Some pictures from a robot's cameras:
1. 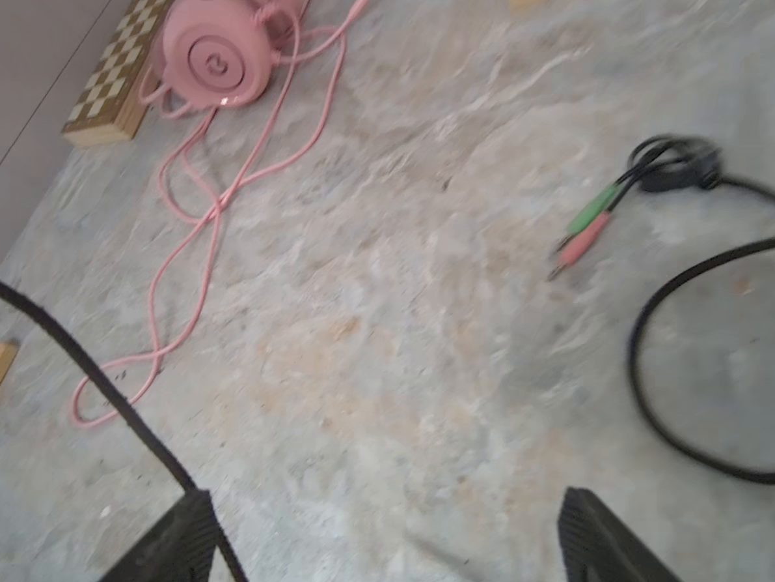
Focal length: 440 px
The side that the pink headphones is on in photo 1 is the left.
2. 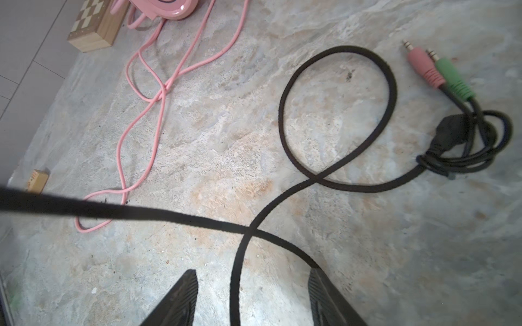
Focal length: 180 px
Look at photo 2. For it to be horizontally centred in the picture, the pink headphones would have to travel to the right.
